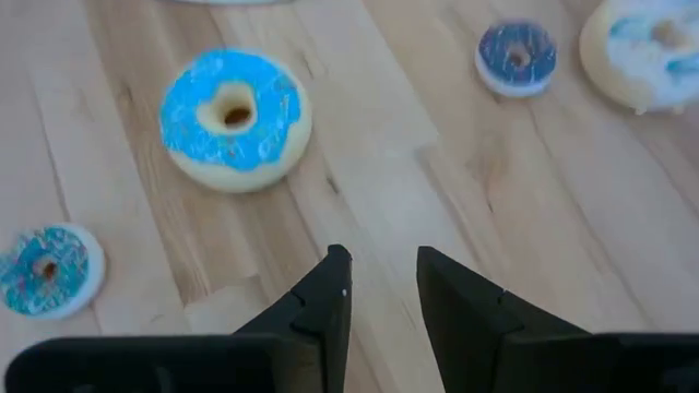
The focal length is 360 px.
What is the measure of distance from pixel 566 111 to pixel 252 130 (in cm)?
19.1

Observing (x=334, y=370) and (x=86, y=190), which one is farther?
(x=86, y=190)

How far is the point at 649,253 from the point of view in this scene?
0.660 ft

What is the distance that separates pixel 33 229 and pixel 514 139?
0.935 feet

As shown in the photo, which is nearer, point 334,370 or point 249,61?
point 334,370

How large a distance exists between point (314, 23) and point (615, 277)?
0.786 feet

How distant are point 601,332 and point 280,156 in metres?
0.201

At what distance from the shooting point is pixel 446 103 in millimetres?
223

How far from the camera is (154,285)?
193mm

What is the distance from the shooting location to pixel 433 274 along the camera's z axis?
0.088m

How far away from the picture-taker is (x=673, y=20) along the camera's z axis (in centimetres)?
21.0

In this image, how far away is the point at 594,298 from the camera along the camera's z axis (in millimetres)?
195

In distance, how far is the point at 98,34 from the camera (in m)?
0.233

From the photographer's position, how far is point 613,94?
0.217 metres

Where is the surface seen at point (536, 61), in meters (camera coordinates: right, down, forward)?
(0.112, -0.084, 0.213)

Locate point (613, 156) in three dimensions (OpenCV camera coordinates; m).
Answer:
(0.160, -0.027, 0.216)

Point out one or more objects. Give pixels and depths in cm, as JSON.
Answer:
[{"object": "small purple donut", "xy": [517, 55], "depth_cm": 21.6}, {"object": "small teal donut", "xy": [45, 271], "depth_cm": 17.9}, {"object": "blue-iced donut", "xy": [236, 118], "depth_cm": 20.5}]

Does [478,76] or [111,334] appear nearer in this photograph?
[111,334]
